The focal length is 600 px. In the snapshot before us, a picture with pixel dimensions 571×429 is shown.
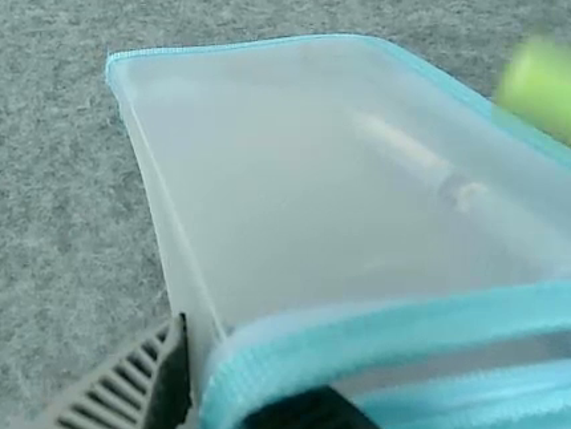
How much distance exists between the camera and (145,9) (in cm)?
30.3

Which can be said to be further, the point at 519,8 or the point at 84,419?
the point at 519,8

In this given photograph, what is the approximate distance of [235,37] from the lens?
0.953ft

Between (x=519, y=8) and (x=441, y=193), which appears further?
(x=519, y=8)

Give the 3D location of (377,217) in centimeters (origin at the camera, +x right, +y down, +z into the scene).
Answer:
(3.2, 0.1, 20.9)

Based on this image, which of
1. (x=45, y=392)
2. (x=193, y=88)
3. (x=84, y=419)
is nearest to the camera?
(x=84, y=419)

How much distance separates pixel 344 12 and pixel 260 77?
0.07 metres

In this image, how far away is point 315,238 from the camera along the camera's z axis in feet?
0.67

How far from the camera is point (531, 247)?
0.659ft

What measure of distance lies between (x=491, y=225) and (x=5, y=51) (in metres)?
0.22

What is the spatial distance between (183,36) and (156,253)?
0.13m

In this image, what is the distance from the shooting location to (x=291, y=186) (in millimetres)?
215

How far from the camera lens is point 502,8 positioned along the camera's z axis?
0.987 ft

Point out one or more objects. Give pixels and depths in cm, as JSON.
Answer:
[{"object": "white pen", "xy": [413, 160], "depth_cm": 22.5}]

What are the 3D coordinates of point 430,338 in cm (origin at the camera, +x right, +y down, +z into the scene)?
(2.7, 2.3, 11.2)

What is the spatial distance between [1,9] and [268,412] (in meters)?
0.28

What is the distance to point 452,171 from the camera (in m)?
0.22

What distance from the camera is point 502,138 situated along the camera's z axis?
0.23 metres
